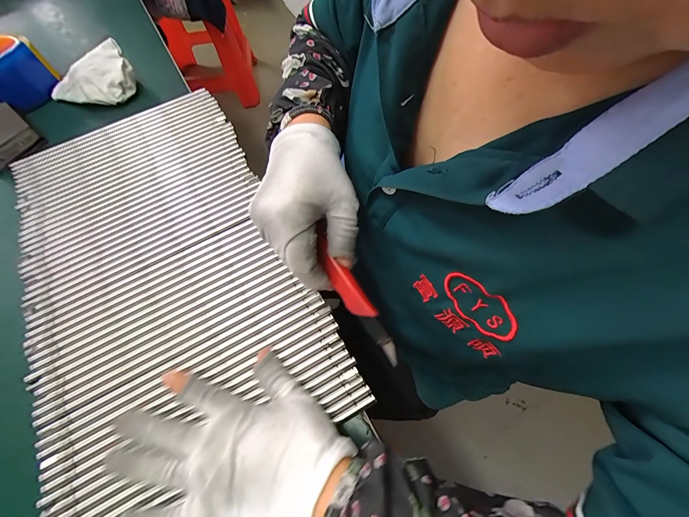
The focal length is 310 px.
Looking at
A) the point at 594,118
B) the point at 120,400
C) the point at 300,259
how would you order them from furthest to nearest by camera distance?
the point at 120,400 → the point at 300,259 → the point at 594,118

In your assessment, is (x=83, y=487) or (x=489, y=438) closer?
(x=83, y=487)

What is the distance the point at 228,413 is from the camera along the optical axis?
8.70 inches

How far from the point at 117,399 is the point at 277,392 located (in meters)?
0.14

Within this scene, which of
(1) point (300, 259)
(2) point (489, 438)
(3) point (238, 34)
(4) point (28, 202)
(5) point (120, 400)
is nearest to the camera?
(1) point (300, 259)

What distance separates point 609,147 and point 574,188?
0.058 feet

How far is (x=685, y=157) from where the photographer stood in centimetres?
9.2

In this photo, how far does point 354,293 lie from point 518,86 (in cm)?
15.6

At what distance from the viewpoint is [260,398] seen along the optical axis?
9.59 inches

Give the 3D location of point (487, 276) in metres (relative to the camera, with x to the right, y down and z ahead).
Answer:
(0.077, 0.010, 0.165)

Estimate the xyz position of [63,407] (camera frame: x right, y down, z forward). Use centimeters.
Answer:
(-22.7, 12.1, 24.8)

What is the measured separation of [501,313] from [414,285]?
60 mm

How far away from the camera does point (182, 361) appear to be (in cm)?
26.0

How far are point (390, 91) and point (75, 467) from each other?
0.34 metres

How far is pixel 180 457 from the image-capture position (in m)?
0.21

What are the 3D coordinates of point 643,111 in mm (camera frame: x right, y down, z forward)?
(99, -49, 102)

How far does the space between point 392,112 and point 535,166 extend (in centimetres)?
8.5

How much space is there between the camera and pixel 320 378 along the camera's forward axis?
24.8cm

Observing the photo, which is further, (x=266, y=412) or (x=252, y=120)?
(x=252, y=120)

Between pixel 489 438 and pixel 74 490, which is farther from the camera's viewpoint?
pixel 489 438

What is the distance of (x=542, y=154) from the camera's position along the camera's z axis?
0.13 meters

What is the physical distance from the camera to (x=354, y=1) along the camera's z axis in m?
0.24

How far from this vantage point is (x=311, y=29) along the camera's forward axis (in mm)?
294
